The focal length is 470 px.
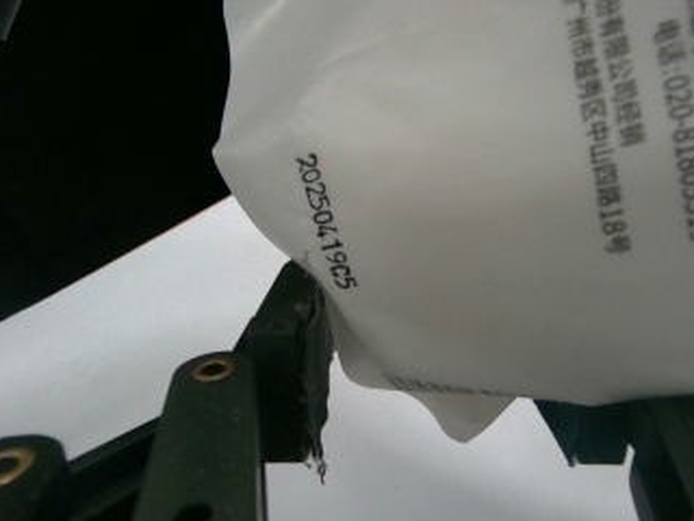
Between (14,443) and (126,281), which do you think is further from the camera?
(126,281)

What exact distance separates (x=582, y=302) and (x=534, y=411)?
141 millimetres

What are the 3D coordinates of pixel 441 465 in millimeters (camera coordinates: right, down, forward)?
(35, 76, 173)

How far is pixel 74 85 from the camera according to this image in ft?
2.799

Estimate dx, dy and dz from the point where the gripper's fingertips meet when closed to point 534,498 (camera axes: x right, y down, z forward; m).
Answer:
(0.045, 0.074, 0.042)

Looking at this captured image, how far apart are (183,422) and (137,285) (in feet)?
1.054

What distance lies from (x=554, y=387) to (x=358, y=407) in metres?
0.149

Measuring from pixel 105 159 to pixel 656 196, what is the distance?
1.001 metres

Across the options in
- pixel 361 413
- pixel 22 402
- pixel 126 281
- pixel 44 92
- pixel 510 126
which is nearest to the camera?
pixel 510 126

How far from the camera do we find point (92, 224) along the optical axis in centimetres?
92.1

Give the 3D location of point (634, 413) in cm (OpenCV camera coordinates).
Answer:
(4.2, 2.2, 6.5)

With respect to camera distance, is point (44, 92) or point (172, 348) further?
point (44, 92)

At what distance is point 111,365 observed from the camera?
0.282m

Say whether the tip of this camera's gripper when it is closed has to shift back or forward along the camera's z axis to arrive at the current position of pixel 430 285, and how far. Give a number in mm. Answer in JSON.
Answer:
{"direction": "back", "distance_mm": 44}

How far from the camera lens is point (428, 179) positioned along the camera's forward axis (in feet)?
0.197

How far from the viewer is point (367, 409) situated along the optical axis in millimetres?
205

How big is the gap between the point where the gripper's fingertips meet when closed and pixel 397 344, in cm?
3.7

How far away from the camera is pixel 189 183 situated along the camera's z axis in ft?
3.341

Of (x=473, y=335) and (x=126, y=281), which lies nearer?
(x=473, y=335)

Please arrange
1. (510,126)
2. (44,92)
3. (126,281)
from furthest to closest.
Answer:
(44,92), (126,281), (510,126)

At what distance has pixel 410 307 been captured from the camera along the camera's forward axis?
0.232 ft

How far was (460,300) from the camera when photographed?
0.216 ft

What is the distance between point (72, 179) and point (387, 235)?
0.967 metres

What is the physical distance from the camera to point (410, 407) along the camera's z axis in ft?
0.654

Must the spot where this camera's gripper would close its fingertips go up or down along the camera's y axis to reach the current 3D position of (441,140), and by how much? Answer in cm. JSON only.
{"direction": "up", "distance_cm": 2.2}

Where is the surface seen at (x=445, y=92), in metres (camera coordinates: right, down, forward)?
(0.013, -0.022, 0.060)
